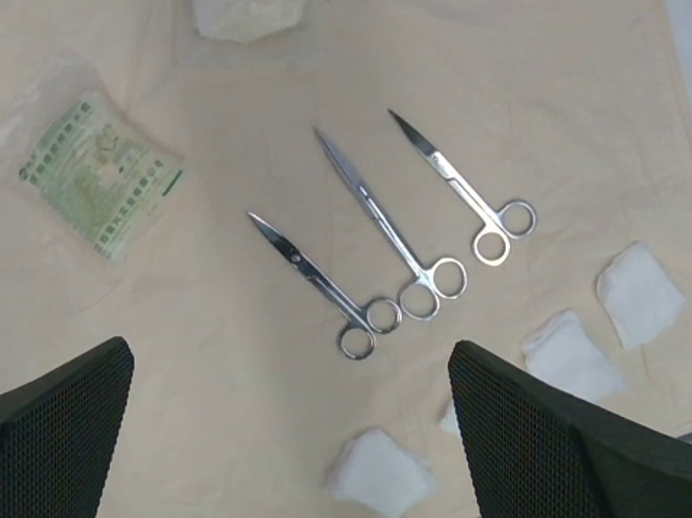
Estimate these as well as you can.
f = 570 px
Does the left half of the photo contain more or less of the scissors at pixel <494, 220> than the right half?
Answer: Less.
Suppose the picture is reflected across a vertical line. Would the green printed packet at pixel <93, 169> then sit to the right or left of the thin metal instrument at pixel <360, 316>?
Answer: Right.
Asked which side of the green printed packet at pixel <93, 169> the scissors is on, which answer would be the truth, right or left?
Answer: Right.
